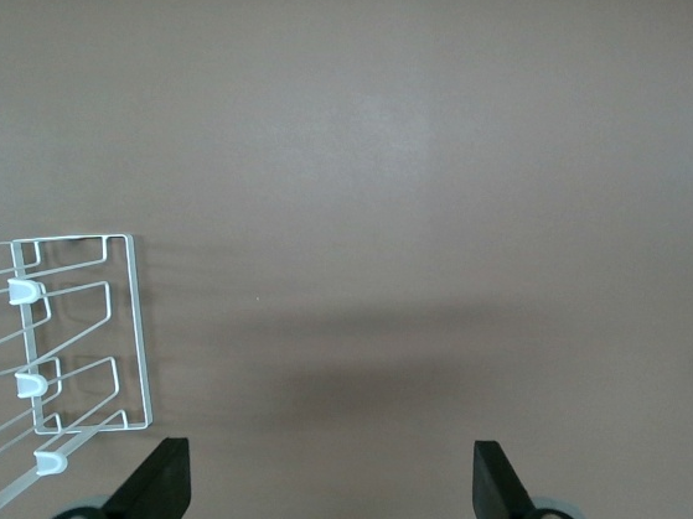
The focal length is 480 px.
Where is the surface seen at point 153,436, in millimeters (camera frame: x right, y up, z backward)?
(-228, -210, -570)

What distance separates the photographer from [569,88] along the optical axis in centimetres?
50.7

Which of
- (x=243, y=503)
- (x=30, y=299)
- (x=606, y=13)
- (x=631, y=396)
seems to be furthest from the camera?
(x=243, y=503)

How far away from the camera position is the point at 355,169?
527 millimetres

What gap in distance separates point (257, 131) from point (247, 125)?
13 millimetres

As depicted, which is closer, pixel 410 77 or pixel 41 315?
pixel 410 77

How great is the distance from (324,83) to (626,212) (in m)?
0.36

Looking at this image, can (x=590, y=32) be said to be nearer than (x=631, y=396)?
Yes

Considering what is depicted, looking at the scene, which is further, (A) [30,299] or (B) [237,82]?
(B) [237,82]

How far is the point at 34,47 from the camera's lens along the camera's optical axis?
0.53m

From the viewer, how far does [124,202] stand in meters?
0.54

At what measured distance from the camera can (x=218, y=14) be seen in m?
0.52

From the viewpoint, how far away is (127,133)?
53.4 cm

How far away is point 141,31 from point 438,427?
1.800 feet

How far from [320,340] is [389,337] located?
0.259 feet

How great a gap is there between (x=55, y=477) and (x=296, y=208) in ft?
1.43

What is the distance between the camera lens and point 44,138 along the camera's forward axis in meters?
0.54

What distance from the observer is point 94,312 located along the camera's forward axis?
21.86 inches

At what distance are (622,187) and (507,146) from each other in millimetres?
136

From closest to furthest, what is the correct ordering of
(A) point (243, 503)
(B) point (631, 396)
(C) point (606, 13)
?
(C) point (606, 13)
(B) point (631, 396)
(A) point (243, 503)

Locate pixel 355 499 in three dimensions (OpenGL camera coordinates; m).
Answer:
(0.010, -0.288, -0.567)

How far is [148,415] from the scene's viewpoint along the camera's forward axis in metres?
0.56

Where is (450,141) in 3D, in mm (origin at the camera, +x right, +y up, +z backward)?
(113, 128, -519)
